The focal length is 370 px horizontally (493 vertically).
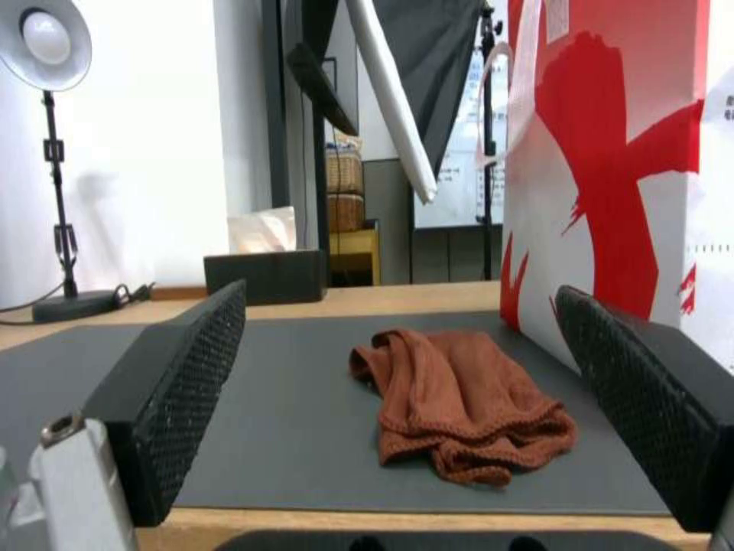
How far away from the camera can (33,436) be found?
30.0 centimetres

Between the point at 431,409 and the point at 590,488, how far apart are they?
94 millimetres

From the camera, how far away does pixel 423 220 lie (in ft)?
8.083

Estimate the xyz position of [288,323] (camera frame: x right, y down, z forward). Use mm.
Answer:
(-127, 56, 590)

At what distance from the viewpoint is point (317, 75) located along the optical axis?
3.148 ft

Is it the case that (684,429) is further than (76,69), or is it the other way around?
(76,69)

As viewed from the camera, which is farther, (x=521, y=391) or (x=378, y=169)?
(x=378, y=169)

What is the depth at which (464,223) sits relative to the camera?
2442 mm

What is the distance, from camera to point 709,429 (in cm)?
6.9

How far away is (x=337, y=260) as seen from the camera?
8.000 feet

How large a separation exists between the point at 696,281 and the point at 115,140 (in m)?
1.089

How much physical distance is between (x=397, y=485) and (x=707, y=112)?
0.792 feet

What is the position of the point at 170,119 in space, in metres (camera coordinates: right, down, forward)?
(-0.474, -0.281, 0.882)

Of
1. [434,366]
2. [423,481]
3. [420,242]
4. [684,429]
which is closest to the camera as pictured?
[684,429]

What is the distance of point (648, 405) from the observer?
0.274 feet

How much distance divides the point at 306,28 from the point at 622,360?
2.942 feet

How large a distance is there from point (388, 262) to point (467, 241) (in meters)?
0.617

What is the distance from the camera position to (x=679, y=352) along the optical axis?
3.32 inches

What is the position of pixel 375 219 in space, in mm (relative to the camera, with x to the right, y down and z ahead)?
(48, -322, 2826)

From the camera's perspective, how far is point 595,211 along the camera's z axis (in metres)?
0.288

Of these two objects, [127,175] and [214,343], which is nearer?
[214,343]

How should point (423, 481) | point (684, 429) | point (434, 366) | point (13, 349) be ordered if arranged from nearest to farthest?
point (684, 429), point (423, 481), point (434, 366), point (13, 349)

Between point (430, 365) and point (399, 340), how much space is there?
0.049 meters
